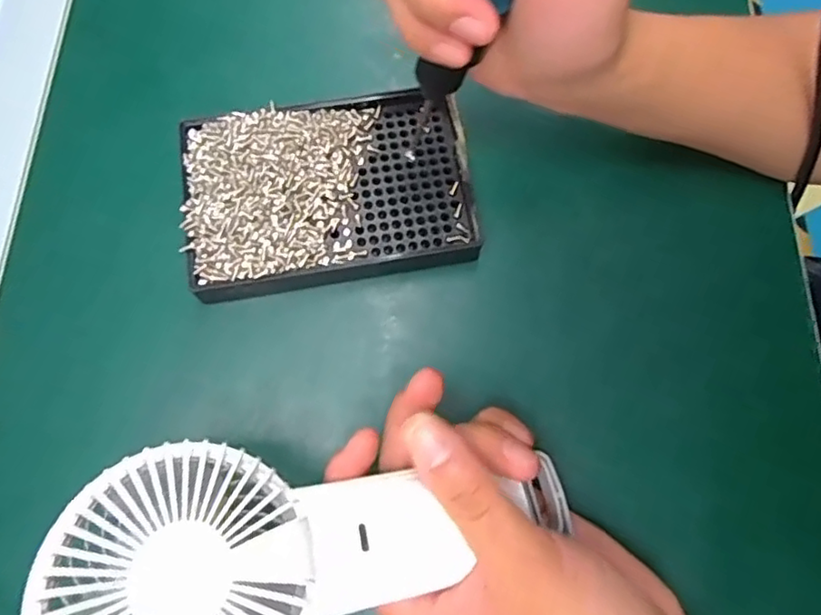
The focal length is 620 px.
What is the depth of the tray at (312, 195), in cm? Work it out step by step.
Opposite edges: (180, 210), (468, 165)
Real size ≈ 14.4 cm
Size in the image = √((468 - 180)² + (210 - 165)²) = 291 px
Depth = focal length × real size / size in the image = 620 × 14.4 / 291 = 30.7 cm
